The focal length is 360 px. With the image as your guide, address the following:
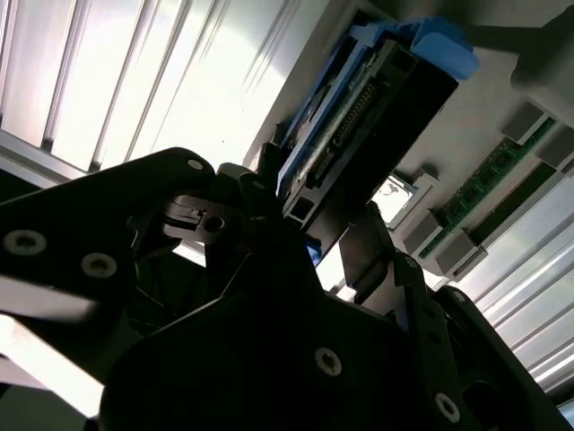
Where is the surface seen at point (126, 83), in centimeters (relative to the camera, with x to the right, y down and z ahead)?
(-11.7, -9.5, 25.7)

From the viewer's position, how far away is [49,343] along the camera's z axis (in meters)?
0.061

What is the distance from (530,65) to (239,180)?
10.0 cm

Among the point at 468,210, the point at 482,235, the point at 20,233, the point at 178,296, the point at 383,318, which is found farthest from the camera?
the point at 178,296

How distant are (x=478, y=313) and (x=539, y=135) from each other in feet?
0.562

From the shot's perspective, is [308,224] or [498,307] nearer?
[308,224]

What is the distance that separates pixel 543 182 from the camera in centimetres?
26.0

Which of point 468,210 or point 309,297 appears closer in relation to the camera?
point 309,297

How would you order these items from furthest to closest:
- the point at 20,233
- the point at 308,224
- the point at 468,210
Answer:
the point at 468,210 > the point at 308,224 > the point at 20,233

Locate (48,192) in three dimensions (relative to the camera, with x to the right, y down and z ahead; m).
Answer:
(-0.051, -0.005, 0.076)

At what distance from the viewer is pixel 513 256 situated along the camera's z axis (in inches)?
12.37

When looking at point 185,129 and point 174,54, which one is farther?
point 185,129

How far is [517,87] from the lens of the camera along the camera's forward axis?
0.118 meters

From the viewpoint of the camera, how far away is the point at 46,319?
0.207 ft

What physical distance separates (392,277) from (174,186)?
71mm

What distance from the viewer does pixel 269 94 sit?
25.4 centimetres

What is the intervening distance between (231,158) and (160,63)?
0.084 metres

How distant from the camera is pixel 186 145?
0.913 feet

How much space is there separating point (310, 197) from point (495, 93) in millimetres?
193

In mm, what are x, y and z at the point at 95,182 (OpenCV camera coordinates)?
(-45, -7, 84)

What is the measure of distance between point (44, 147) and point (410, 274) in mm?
300

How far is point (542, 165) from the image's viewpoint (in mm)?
259

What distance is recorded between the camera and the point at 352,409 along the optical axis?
0.065 metres
